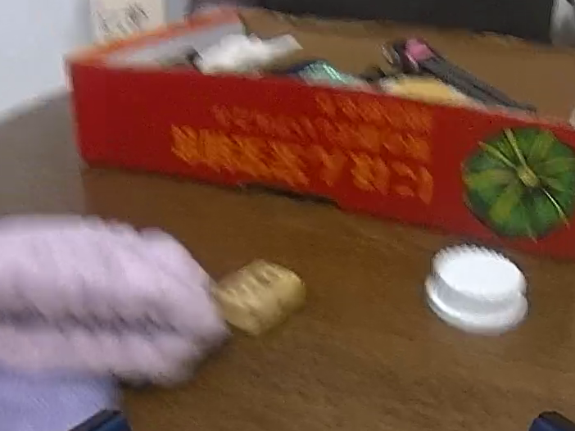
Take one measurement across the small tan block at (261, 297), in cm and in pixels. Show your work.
Real span ~ 2.8 cm
Edges: (243, 266), (278, 324)
Apparent span = sqrt((278 - 243)**2 + (324 - 266)**2) = 68 px
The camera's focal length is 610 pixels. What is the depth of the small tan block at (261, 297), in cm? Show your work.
Distance = focal length * real span / apparent span = 610 * 2.8 / 68 = 25.1 cm
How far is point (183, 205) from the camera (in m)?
0.328
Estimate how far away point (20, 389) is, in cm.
17.0
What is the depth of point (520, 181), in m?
0.278
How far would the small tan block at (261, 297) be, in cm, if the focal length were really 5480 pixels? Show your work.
Distance = focal length * real span / apparent span = 5480 * 2.8 / 68 = 225.6 cm
